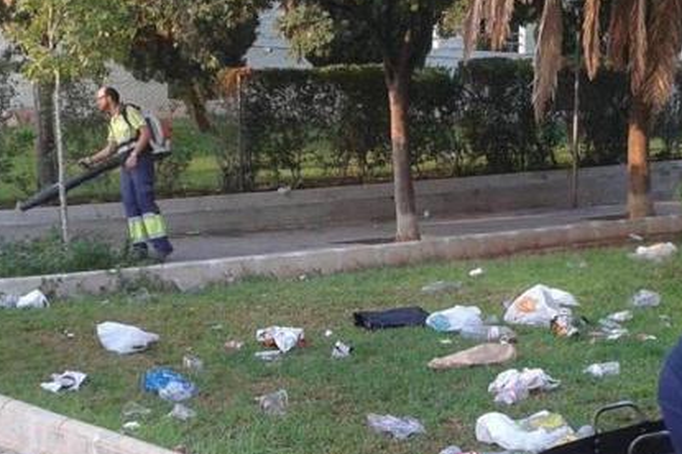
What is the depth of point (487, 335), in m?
9.367
